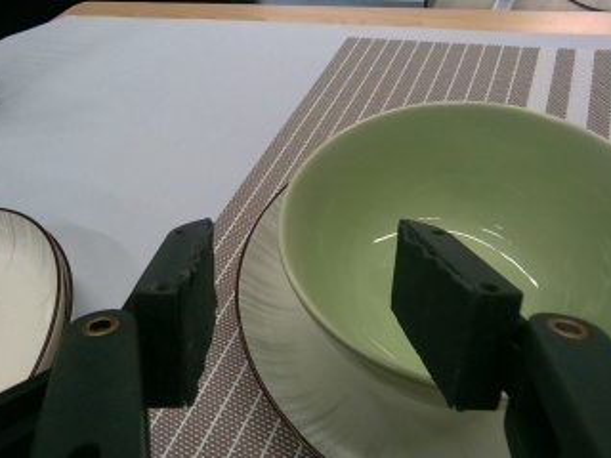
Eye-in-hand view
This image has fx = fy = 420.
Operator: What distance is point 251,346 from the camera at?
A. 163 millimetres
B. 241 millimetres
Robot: A
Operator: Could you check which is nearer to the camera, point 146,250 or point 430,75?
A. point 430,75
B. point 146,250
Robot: B
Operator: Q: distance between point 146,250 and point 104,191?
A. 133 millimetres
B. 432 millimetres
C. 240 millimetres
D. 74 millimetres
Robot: D
